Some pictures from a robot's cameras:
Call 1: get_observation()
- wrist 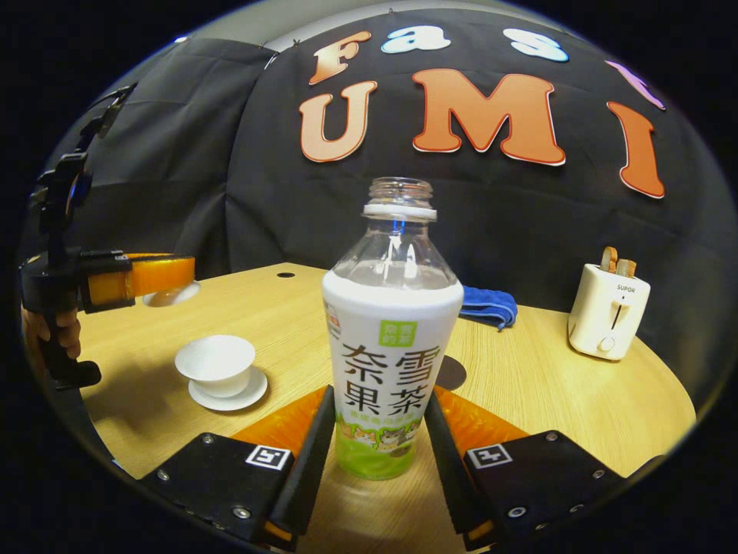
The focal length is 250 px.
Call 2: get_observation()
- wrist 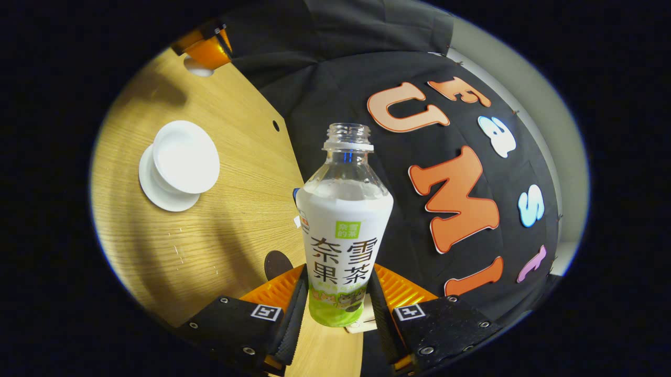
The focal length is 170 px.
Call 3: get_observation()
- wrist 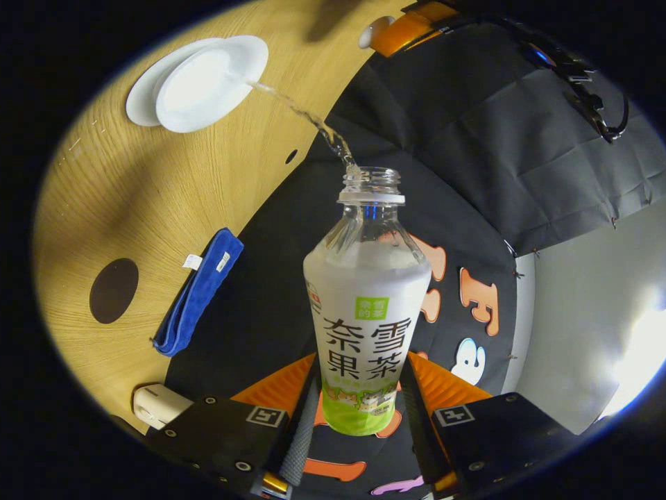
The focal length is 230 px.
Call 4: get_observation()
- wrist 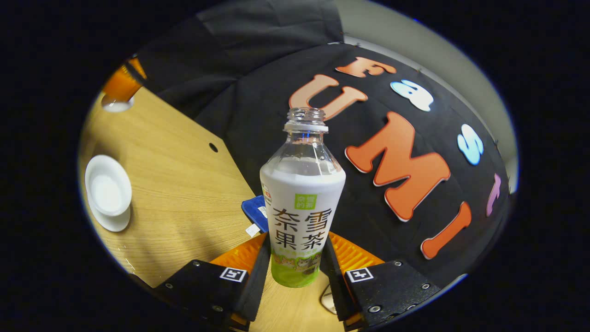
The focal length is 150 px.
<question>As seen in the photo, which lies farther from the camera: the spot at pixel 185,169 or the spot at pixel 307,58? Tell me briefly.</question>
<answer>The spot at pixel 307,58 is more distant.</answer>
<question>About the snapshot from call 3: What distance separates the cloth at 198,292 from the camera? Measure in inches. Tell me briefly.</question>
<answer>Estimated at 13.4 inches.</answer>
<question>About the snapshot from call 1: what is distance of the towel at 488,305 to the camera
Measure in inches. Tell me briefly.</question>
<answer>Roughly 16.9 inches.</answer>
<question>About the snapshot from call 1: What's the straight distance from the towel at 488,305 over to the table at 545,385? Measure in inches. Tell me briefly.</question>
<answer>Roughly 8.7 inches.</answer>
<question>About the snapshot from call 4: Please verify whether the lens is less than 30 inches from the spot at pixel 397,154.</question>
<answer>Yes.</answer>
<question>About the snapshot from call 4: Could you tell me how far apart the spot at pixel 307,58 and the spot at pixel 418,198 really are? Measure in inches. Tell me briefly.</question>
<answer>The distance is about 37.5 inches.</answer>
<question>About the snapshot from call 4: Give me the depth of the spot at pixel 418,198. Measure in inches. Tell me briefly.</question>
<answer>I'd estimate 13.6 inches.</answer>
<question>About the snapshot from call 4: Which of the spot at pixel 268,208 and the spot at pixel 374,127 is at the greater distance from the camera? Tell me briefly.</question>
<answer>Farther: the spot at pixel 374,127</answer>
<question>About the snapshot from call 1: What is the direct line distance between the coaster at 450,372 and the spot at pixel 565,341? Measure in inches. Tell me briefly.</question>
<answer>Straight line: 10.5 inches.</answer>
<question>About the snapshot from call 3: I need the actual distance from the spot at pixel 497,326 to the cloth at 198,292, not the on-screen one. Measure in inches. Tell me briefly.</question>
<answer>Roughly 45.8 inches in a straight line.</answer>
